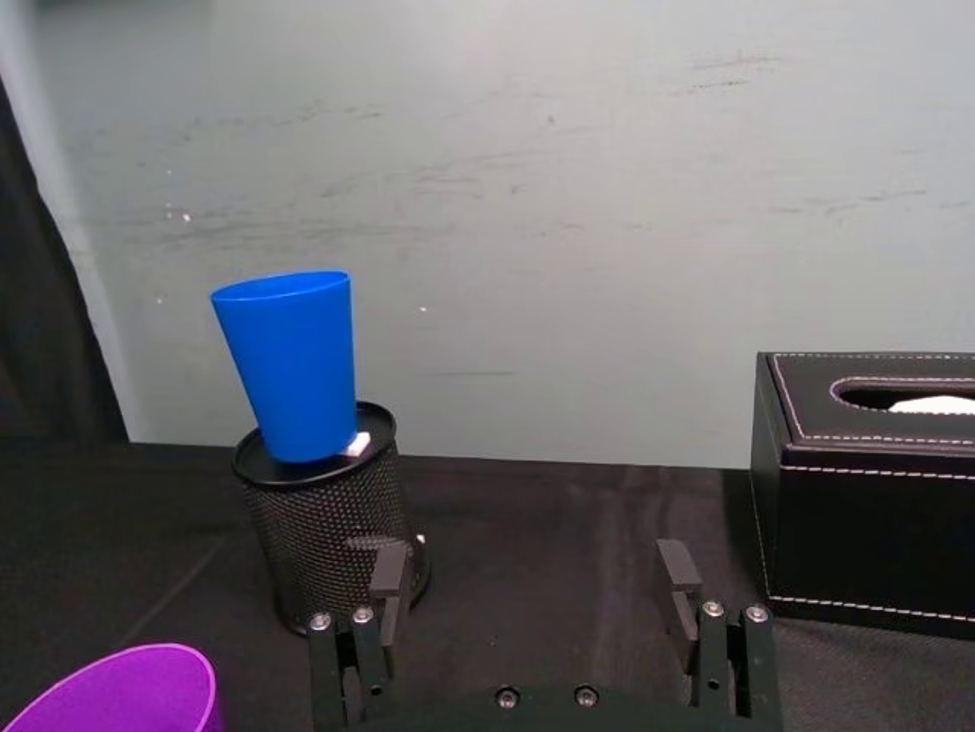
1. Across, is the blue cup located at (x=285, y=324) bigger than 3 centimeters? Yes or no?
yes
